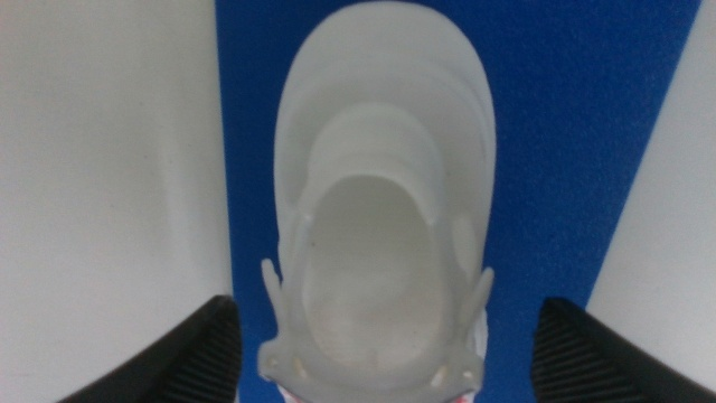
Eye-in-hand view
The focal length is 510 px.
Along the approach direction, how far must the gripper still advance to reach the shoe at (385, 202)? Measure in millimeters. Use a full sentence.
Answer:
In the gripper's forward direction, the gap from the tips to the shoe at (385, 202) measures 29 millimeters.
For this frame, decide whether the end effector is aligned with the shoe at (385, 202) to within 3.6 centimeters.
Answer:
yes
